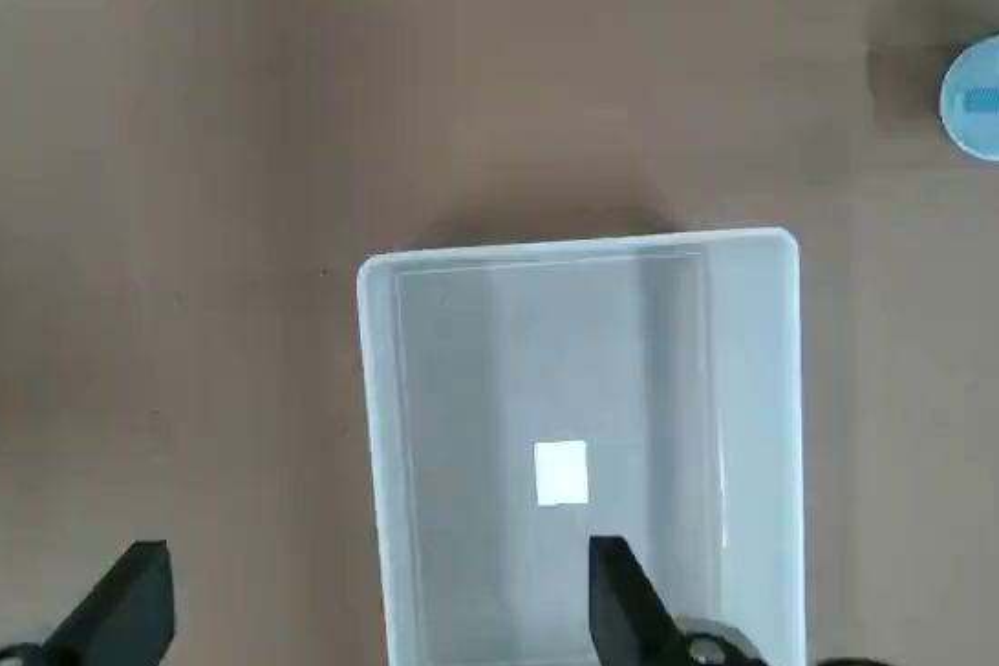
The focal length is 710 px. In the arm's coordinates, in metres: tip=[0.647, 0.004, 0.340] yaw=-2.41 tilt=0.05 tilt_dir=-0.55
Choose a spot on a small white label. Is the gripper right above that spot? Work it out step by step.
Small white label: at (562, 469)
Going straight down, the gripper lands at: (421, 340)
Gap right in the picture ≈ 0.098 m
Gap up in the picture ≈ -0.092 m
Picture right, in the arm's axes = (cos(yaw), sin(yaw)) = (cos(-2.41), sin(-2.41)) = (-0.744, -0.668)
Picture up, in the arm's axes = (-sin(yaw), cos(yaw)) = (0.668, -0.744)
Move = gap right × picture right + gap up × picture up = 0.098 × (-0.744, -0.668) + (-0.092) × (0.668, -0.744) = (-0.134, 0.003) m
Target = tip + move = (0.647, 0.004) + (-0.134, 0.003) = (0.513, 0.007) m
Length of the move = √((-0.134)² + 0.003²) = 0.134 m
Lined up (within 0.02 m)? 0.134 ≥ 0.02, so no
